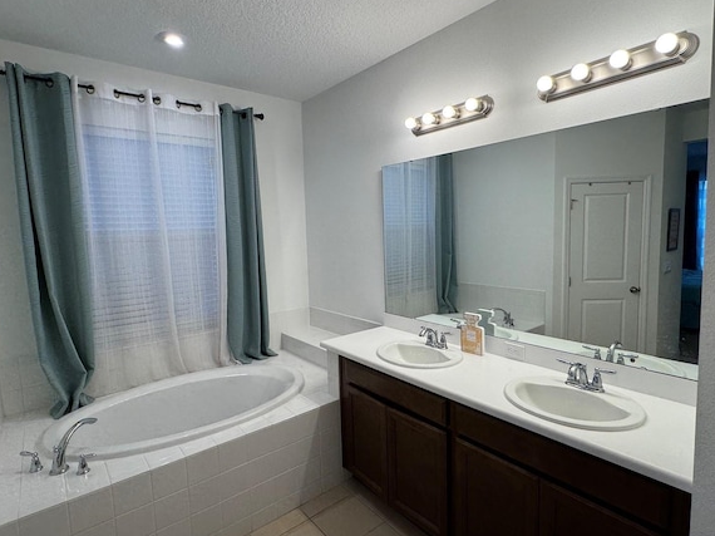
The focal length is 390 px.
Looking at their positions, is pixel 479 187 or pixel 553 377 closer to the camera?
pixel 553 377

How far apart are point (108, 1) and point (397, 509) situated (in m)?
2.74

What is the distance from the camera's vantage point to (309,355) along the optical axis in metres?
2.93

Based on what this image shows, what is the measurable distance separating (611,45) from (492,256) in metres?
1.02

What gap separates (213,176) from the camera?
275cm

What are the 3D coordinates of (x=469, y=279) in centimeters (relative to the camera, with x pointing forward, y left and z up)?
(215, -63, -6)

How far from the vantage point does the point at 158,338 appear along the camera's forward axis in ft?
8.66

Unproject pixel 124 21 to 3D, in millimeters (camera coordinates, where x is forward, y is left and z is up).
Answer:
(1962, 1161, 1229)

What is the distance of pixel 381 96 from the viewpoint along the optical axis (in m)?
2.50

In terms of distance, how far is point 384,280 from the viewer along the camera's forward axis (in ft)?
8.67

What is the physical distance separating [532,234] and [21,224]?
8.68 ft

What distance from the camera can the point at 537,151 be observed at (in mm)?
1761

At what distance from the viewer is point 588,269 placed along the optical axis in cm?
164

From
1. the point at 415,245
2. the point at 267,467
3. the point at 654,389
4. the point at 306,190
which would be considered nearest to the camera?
the point at 654,389

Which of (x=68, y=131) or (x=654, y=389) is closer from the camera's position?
(x=654, y=389)

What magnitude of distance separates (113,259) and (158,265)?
25 centimetres

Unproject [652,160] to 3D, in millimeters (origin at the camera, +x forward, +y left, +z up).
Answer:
(1426, -1122, 409)

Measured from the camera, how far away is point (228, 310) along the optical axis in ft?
9.43

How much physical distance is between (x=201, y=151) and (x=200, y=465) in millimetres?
1972

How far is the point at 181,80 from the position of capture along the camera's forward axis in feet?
8.75

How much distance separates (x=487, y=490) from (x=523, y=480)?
19 centimetres

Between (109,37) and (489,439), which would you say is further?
(109,37)

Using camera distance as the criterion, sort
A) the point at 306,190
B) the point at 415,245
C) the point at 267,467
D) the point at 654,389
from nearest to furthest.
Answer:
the point at 654,389
the point at 267,467
the point at 415,245
the point at 306,190
